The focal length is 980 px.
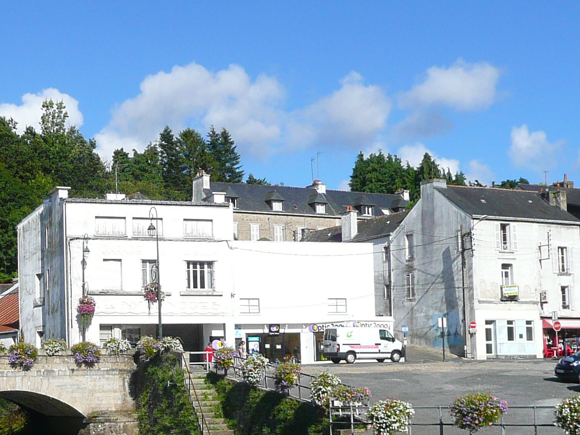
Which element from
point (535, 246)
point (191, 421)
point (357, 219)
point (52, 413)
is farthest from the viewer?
point (357, 219)

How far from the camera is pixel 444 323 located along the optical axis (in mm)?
54080

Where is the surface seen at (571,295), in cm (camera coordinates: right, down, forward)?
(1564, 449, 5646)

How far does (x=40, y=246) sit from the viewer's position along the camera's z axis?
160 feet

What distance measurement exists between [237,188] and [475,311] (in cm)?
2459

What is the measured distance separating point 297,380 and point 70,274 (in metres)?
16.7

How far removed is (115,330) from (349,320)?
13398 mm

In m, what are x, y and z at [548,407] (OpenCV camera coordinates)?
(5.95, 4.43, 23.04)

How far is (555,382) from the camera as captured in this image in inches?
1432

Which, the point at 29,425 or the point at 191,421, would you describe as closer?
the point at 191,421

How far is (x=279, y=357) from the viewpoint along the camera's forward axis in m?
48.4

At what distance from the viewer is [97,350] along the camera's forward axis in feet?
120

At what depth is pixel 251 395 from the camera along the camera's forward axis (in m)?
32.5

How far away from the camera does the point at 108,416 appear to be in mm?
36548

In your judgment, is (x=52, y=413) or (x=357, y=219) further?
(x=357, y=219)

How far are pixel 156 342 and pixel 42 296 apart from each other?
533 inches

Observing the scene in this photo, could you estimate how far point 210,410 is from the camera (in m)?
34.2

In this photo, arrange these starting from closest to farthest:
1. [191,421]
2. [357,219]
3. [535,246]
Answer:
[191,421] < [535,246] < [357,219]

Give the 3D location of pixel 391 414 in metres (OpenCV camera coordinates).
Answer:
(2.60, 5.10, 25.29)

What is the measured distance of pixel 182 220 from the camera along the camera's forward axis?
154ft

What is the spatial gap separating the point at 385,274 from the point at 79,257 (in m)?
21.7

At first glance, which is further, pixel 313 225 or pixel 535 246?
pixel 313 225

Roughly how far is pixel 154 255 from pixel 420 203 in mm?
18285
